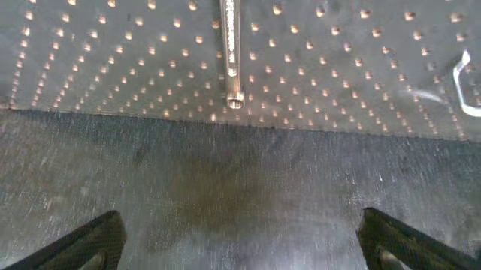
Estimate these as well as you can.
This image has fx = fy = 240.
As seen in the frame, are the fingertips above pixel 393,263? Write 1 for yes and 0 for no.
1.
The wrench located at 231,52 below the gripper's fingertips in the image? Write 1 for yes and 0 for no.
0.
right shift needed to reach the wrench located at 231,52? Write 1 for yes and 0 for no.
0
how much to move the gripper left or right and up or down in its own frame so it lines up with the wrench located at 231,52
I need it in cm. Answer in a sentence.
In gripper coordinates, pointing the fingers straight at the wrench located at 231,52 calls for a shift of 1.1 centimetres left and 4.9 centimetres up.
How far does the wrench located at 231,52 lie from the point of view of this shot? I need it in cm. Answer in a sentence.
Along the camera's viewing axis, the wrench located at 231,52 is 18.2 centimetres out.
